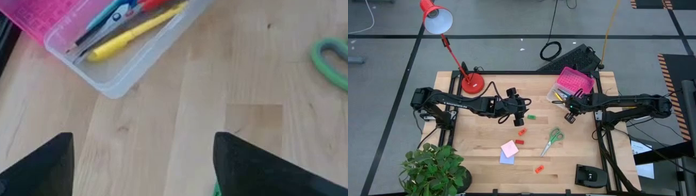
the spot at (x=281, y=71) vs the spot at (x=95, y=30), which is further away Answer: The spot at (x=95, y=30), I'd say.
Is the spot at (x=120, y=0) at a shallower depth than the spot at (x=158, y=108)? Write 1 for yes and 0 for no. Answer: 0
Estimate how far from the lens the spot at (x=186, y=57) is. Answer: The depth is 37.8 centimetres.
